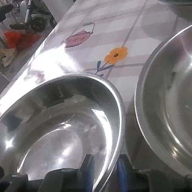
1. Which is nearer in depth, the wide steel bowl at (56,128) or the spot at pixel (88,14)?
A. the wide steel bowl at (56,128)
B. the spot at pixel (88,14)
A. the wide steel bowl at (56,128)
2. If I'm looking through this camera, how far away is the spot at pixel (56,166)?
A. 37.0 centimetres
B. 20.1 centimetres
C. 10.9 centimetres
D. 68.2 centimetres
B. 20.1 centimetres
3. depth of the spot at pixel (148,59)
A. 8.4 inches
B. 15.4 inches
A. 8.4 inches
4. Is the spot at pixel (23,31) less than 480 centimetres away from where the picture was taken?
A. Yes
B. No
A. Yes
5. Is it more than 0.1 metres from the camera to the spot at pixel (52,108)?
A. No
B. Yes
B. Yes
